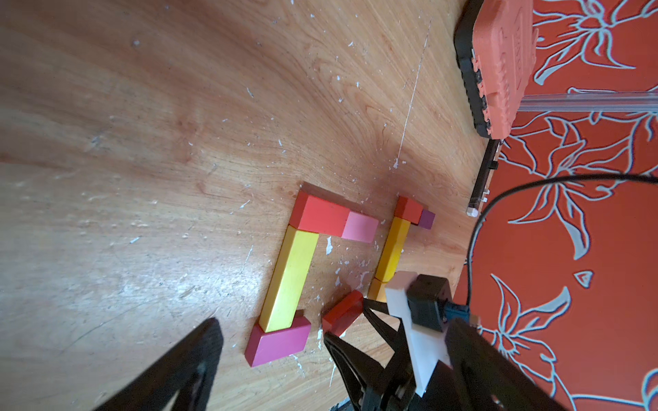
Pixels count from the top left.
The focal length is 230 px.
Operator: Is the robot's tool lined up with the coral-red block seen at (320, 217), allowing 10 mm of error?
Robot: nope
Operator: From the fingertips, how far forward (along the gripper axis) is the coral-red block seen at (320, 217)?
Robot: ~122 mm
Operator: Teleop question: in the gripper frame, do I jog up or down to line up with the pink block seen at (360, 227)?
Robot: down
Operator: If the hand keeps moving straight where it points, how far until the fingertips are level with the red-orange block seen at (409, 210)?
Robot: ~232 mm
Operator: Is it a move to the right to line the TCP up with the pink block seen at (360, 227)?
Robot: yep
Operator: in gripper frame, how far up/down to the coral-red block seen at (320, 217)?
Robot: down by 23 mm
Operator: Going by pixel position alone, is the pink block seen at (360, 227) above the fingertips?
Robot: yep
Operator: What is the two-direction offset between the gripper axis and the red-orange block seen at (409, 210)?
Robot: right by 112 mm / down by 78 mm
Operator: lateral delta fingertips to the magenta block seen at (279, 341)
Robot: left by 49 mm
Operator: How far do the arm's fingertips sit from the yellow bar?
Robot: ~119 mm
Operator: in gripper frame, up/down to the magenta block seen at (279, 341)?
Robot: down by 119 mm
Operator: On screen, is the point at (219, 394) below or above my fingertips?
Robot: below
